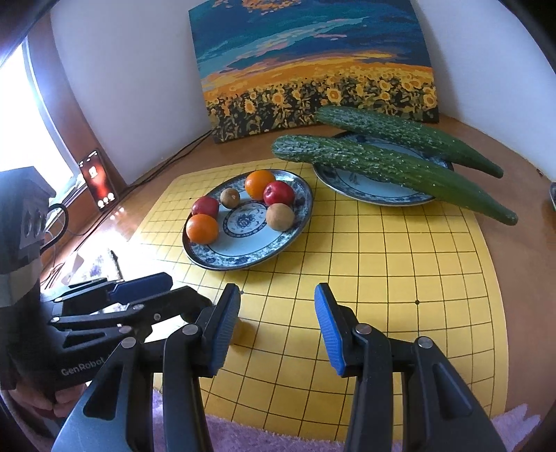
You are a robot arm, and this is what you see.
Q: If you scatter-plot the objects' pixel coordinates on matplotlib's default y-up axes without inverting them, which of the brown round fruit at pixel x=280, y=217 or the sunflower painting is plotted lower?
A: the sunflower painting
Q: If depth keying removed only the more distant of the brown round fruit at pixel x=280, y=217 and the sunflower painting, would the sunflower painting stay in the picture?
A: no
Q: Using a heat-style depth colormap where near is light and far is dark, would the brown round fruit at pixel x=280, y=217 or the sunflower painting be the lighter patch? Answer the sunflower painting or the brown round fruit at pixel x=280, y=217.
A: the brown round fruit
